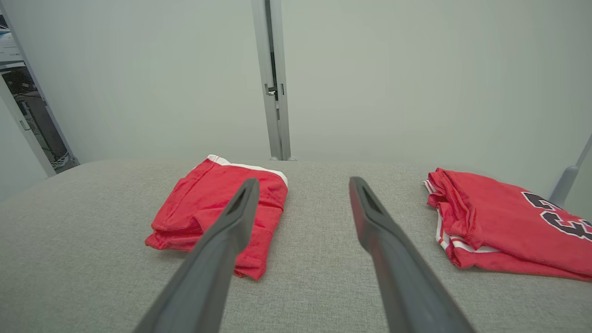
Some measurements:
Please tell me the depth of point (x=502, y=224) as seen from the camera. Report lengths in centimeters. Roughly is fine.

28

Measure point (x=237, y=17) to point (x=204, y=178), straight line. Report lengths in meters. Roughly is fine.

0.56

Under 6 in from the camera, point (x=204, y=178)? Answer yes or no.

No

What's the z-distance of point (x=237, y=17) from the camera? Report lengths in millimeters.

672

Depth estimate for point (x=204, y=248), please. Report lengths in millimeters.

71

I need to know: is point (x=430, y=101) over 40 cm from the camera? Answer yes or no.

Yes

